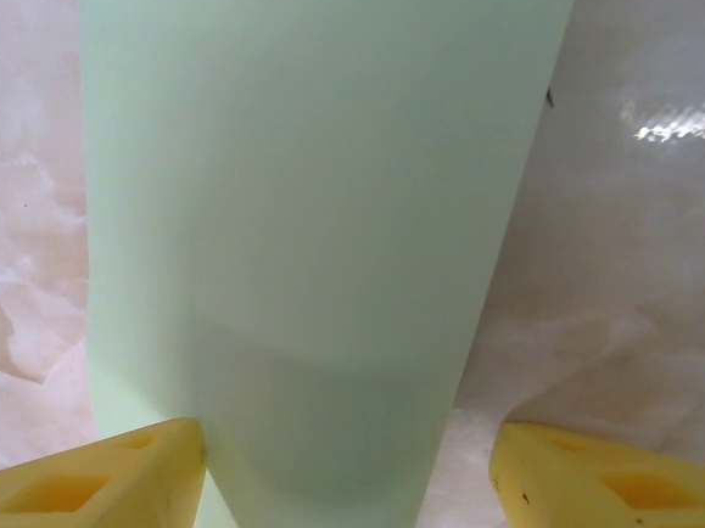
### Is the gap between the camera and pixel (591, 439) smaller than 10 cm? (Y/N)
Y.

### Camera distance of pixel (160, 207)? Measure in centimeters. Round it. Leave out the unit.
9

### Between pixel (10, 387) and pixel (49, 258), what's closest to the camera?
pixel (49, 258)

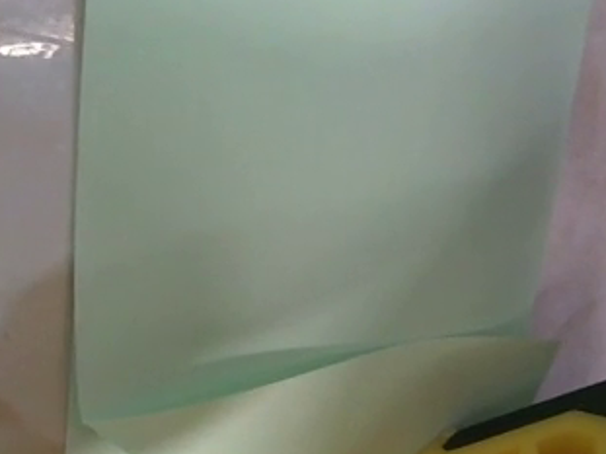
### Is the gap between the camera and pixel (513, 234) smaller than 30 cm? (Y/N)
Y.

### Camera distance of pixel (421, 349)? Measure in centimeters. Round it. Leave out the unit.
14

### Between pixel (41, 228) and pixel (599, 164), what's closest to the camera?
pixel (41, 228)

